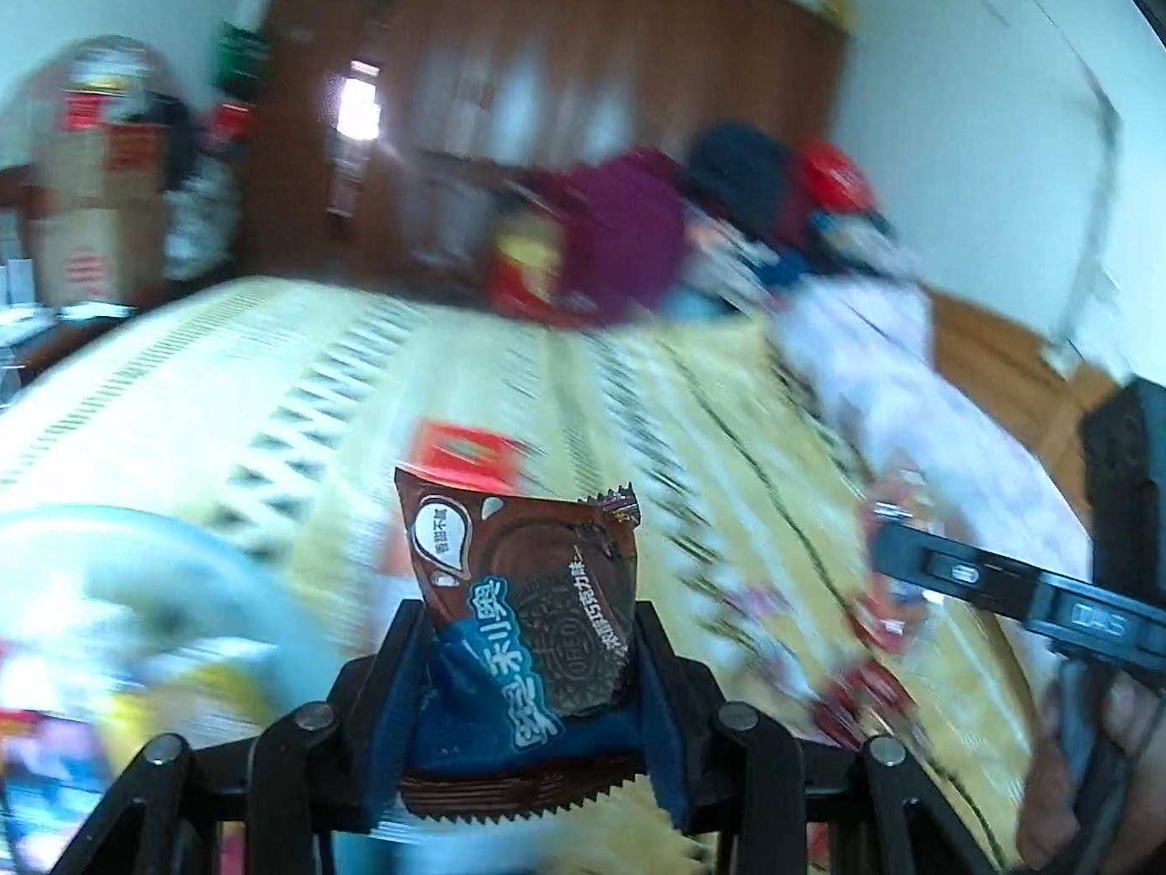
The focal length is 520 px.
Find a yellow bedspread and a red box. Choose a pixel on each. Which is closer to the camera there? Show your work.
Yellow bedspread: at (357, 394), depth ≈ 72.3 cm
Red box: at (468, 454), depth ≈ 37.5 cm
Comparison: 37.5 < 72.3
Closer: red box
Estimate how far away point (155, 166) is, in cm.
114.8
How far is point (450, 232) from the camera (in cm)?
179.8
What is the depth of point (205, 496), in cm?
46.5
